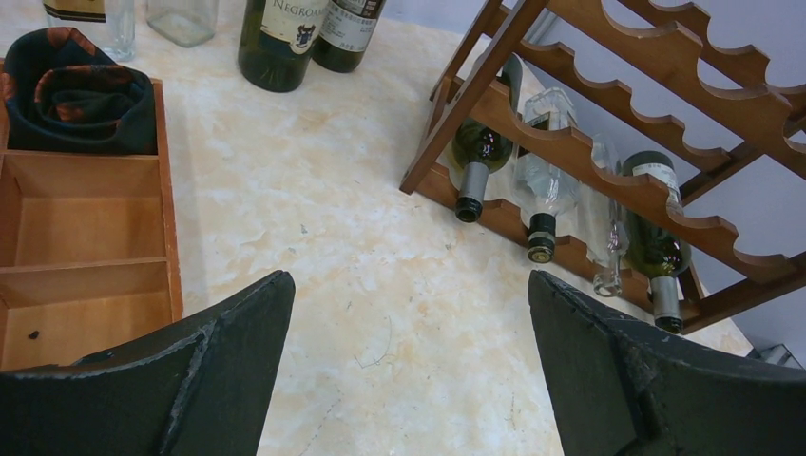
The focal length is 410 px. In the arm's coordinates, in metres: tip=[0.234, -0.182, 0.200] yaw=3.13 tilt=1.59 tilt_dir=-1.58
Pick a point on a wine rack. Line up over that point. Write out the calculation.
Wine rack: pixel (471, 97)
Going straight down, the gripper lands at: (294, 421)
Error right in the picture ≈ 0.082 m
Error up in the picture ≈ 0.247 m
Picture right, in the arm's axes = (cos(yaw), sin(yaw)) = (cos(3.13), sin(3.13)) = (-1.000, 0.012)
Picture up, in the arm's axes = (-sin(yaw), cos(yaw)) = (-0.012, -1.000)
Move = error right × picture right + error up × picture up = 0.082 × (-1.000, 0.012) + 0.247 × (-0.012, -1.000) = (-0.085, -0.246) m
Goal = tip + move = (0.234, -0.182) + (-0.085, -0.246) = (0.149, -0.428) m
Distance to move = √((-0.085)² + (-0.246)²) = 0.260 m
Lined up to begin with (within 0.02 m)? 0.260 ≥ 0.02, so no
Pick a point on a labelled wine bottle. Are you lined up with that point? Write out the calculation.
Labelled wine bottle: pixel (479, 154)
Going straight down, the gripper lands at: (294, 421)
Error right in the picture ≈ 0.147 m
Error up in the picture ≈ 0.294 m
Picture right, in the arm's axes = (cos(yaw), sin(yaw)) = (cos(3.13), sin(3.13)) = (-1.000, 0.012)
Picture up, in the arm's axes = (-sin(yaw), cos(yaw)) = (-0.012, -1.000)
Move = error right × picture right + error up × picture up = 0.147 × (-1.000, 0.012) + 0.294 × (-0.012, -1.000) = (-0.151, -0.292) m
Goal = tip + move = (0.234, -0.182) + (-0.151, -0.292) = (0.083, -0.474) m
Distance to move = √((-0.151)² + (-0.292)²) = 0.329 m
Lined up (within 0.02 m)? 0.329 ≥ 0.02, so no
